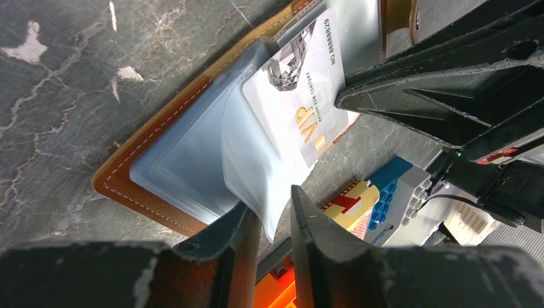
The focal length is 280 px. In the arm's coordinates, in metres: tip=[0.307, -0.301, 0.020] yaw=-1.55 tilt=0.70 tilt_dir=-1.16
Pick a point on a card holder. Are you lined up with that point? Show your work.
Card holder: pixel (125, 174)
Where the gripper would land if it went straight down: (272, 189)
Gap right in the picture ~ -0.061 m
Gap up in the picture ~ 0.036 m
Picture right, in the arm's axes = (cos(yaw), sin(yaw)) = (cos(-1.55), sin(-1.55)) = (0.021, -1.000)
Picture up, in the arm's axes = (-sin(yaw), cos(yaw)) = (1.000, 0.021)
Move = gap right * picture right + gap up * picture up = -0.061 * (0.021, -1.000) + 0.036 * (1.000, 0.021) = (0.035, 0.062) m
New position = tip + move = (0.307, -0.301) + (0.035, 0.062) = (0.342, -0.239) m
Length of the move = sqrt(0.035**2 + 0.062**2) = 0.071 m
Lined up (within 0.02 m)? 0.071 >= 0.02, so no
